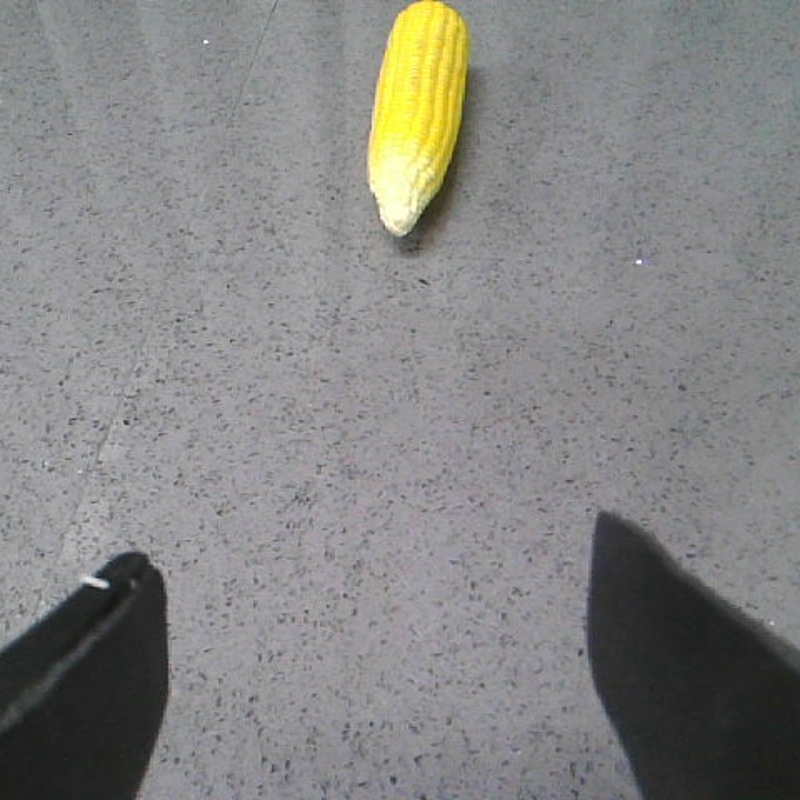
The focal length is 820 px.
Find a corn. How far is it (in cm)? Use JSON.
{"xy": [425, 59], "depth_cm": 44.0}
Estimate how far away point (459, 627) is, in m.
0.281
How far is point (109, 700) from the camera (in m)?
0.094
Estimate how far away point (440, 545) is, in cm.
30.2
